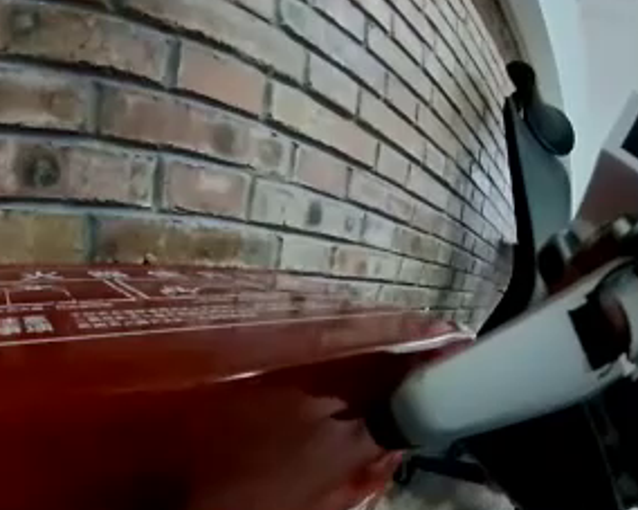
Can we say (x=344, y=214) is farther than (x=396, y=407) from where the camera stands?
Yes

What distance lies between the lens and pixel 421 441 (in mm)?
113

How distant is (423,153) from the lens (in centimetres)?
73.9

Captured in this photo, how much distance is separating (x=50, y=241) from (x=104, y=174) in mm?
78

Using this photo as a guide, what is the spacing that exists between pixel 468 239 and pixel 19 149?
3.601 ft

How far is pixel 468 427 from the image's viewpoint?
109 mm

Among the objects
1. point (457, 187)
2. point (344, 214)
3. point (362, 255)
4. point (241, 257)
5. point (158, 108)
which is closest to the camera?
point (158, 108)

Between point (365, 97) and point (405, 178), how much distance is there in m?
0.189

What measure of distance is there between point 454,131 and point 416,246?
29.5 cm

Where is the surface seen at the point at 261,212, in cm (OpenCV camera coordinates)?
(-6.7, -5.3, 42.5)

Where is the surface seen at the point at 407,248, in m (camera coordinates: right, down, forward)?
(0.183, -0.017, 0.763)

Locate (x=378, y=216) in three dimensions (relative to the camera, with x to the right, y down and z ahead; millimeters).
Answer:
(103, -66, 642)

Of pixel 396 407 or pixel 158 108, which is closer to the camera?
pixel 396 407

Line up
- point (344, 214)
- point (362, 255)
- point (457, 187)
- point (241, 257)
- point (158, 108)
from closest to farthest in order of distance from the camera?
1. point (158, 108)
2. point (241, 257)
3. point (344, 214)
4. point (362, 255)
5. point (457, 187)

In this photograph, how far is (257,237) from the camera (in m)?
0.427

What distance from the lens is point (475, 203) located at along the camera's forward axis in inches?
42.01

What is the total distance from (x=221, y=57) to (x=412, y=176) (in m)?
0.457

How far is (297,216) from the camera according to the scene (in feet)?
1.568

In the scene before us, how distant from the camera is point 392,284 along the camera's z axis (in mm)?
742

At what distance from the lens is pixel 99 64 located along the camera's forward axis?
251 mm

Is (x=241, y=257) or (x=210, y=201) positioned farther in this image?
(x=241, y=257)

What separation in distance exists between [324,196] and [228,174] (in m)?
0.173

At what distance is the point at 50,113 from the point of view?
223 millimetres
